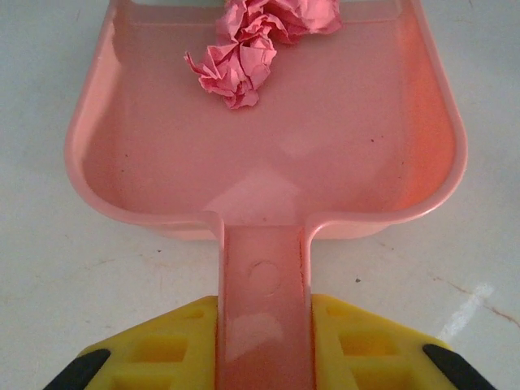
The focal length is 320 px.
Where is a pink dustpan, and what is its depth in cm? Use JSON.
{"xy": [349, 149], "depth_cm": 14.3}
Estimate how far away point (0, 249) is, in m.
0.14
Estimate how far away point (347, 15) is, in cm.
15.9
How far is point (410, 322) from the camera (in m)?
0.13
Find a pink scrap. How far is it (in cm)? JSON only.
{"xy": [233, 69], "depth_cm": 14.4}
